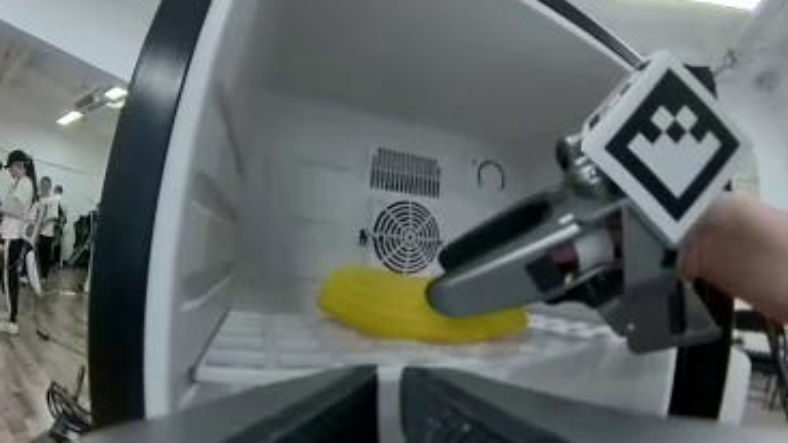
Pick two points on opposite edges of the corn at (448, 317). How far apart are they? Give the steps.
True span ≈ 16.2 cm
Edges: (319, 291), (522, 332)
Span in the image = √((522 − 319)² + (332 − 291)²) = 207 px
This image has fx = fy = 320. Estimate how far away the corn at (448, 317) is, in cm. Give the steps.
Depth = focal length × true span / span in the image = 320 × 16.2 / 207 = 25.0 cm
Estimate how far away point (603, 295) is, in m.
0.175
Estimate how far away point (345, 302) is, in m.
0.238
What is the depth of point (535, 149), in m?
0.421
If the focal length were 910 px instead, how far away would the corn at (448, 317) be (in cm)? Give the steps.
Depth = focal length × true span / span in the image = 910 × 16.2 / 207 = 71.2 cm
